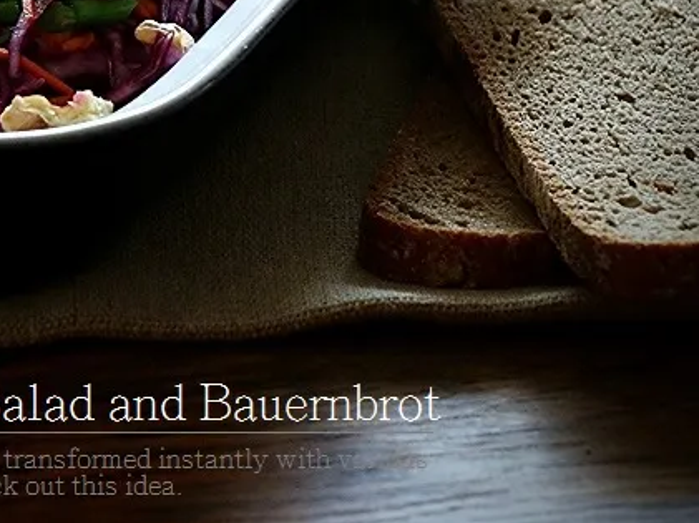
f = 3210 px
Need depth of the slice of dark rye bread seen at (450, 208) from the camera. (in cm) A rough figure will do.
74 centimeters

